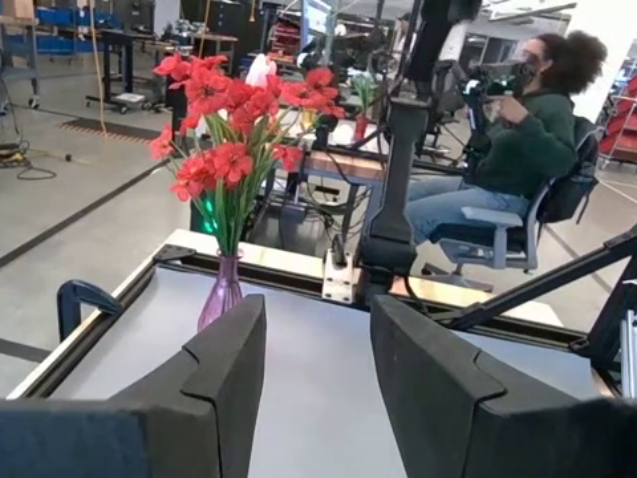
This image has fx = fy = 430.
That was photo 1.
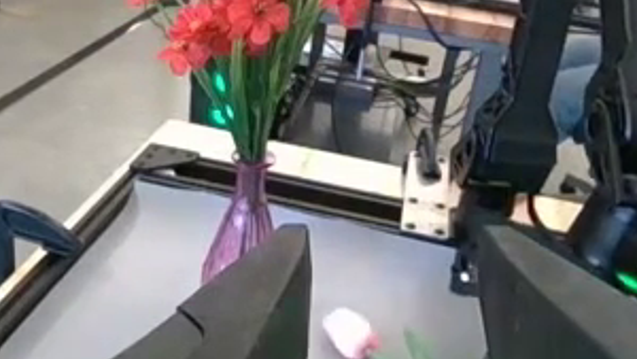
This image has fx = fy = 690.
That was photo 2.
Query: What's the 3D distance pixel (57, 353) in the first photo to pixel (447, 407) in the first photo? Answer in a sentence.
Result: Going straight from pixel (57, 353) in the first photo to pixel (447, 407) in the first photo covers 55.2 cm.
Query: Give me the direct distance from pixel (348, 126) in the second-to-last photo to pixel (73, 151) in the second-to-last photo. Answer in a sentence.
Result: As the crow flies, pixel (348, 126) in the second-to-last photo to pixel (73, 151) in the second-to-last photo is 294.6 cm.
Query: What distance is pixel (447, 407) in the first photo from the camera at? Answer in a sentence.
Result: Pixel (447, 407) in the first photo appears at a camera distance of 7.0 cm.
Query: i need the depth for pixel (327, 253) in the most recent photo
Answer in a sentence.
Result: The z-distance from the camera to pixel (327, 253) in the most recent photo is 66.9 cm.
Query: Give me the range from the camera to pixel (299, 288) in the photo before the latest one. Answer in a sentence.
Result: The photo places pixel (299, 288) in the photo before the latest one at a depth of 73.6 cm.
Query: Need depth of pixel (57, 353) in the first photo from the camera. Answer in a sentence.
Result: Pixel (57, 353) in the first photo has a depth from the camera of 49.2 cm.
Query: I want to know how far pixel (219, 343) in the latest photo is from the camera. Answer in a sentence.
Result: The distance from the camera to pixel (219, 343) in the latest photo is 6.8 cm.
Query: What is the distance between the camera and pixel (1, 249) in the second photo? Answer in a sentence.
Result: Pixel (1, 249) in the second photo has a depth from the camera of 61.3 cm.
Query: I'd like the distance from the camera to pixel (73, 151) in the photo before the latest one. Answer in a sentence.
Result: The camera is separated from pixel (73, 151) in the photo before the latest one by 373.6 cm.
